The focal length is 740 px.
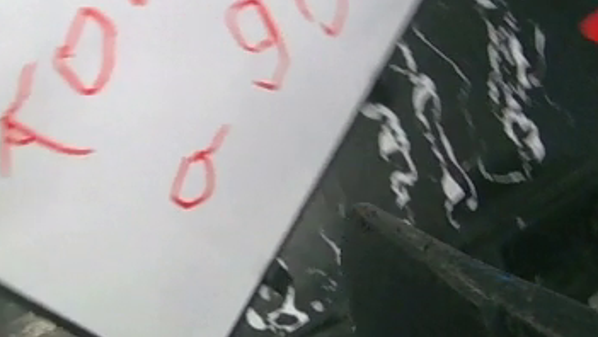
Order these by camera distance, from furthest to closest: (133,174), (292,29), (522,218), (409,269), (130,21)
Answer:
(522,218), (292,29), (133,174), (130,21), (409,269)

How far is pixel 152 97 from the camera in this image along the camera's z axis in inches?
14.06

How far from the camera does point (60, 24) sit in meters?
0.303

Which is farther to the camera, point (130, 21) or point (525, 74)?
point (525, 74)

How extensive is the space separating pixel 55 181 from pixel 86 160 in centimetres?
1.8

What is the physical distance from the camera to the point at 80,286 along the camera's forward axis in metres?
0.353

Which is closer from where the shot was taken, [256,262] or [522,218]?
[256,262]

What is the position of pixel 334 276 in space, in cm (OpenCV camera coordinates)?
(2.2, 7.5, 53.4)

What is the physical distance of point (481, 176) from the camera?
0.588 metres

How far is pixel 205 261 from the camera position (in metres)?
0.423

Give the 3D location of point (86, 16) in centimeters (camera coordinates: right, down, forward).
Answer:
(-9.3, -6.7, 31.2)

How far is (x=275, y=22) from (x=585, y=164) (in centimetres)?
32.4

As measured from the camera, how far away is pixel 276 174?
454 millimetres

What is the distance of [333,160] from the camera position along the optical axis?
53.4 cm

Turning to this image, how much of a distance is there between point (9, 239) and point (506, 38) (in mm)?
423

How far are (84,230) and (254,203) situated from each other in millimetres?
126

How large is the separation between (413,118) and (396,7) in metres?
0.091

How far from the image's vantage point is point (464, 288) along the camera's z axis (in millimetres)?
106

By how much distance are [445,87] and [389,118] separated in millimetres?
53

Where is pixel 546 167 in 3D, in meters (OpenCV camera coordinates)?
(0.182, -0.002, 0.614)

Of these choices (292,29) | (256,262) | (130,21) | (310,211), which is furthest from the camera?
(310,211)

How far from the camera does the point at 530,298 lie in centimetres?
10.5

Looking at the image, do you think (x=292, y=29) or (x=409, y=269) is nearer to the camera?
(x=409, y=269)
